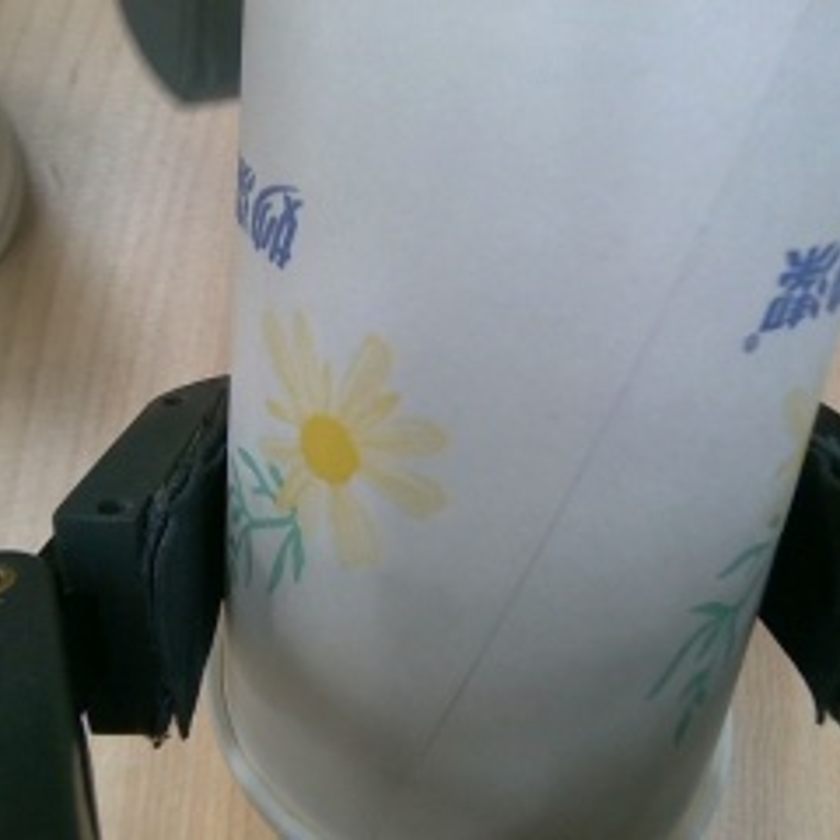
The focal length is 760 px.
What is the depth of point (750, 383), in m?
0.061
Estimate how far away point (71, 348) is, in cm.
16.8
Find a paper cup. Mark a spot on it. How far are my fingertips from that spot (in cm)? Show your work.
Where the fingertips would meet: at (466, 434), depth ≈ 11.2 cm
Paper cup: at (561, 183), depth ≈ 5.3 cm
Ahead = object depth − fingertip depth = 5.3 − 11.2 = -5.9 cm
Right of the fingertips ≈ 0.1 cm
Down from the fingertips ≈ -1.8 cm
Distance = √(ahead² + right² + down²) = √((-5.9)² + 0.1² + (-1.8)²) = 6.2 cm
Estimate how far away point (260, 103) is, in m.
0.063
